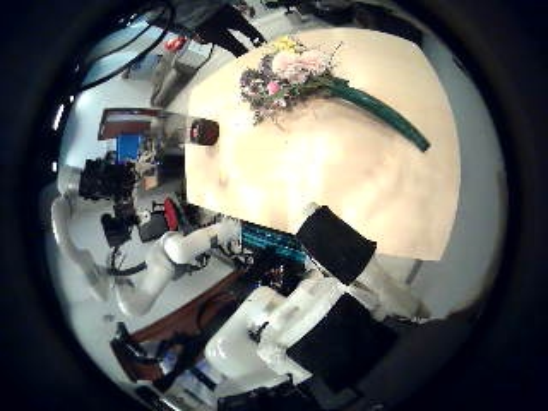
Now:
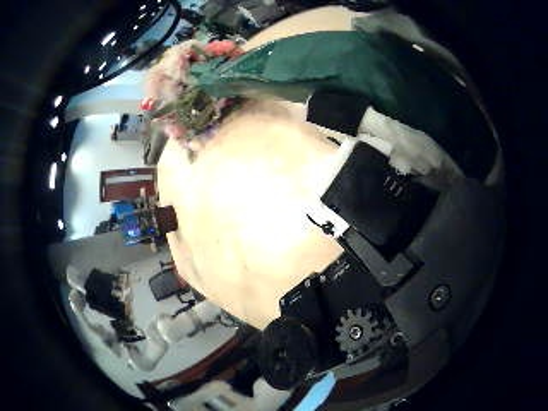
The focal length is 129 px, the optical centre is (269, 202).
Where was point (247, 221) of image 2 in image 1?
[326, 126]
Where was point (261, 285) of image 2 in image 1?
[321, 176]
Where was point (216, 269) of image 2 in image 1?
[267, 172]
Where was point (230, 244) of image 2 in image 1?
[300, 143]
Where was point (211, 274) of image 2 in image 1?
[254, 181]
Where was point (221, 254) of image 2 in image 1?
[283, 154]
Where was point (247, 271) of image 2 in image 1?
[311, 165]
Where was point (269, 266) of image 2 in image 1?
[336, 158]
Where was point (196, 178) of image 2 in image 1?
hidden
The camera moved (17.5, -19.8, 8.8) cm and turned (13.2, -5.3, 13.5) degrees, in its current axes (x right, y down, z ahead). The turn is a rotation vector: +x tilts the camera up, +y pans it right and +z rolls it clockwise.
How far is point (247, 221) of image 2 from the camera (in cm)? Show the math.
Same point in image 1: (326, 126)
Lens distortion: too large to triangulate
Depth: about 23.4 cm
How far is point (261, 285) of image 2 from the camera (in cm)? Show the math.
Same point in image 1: (321, 176)
Lens distortion: too large to triangulate
Depth: about 23.8 cm
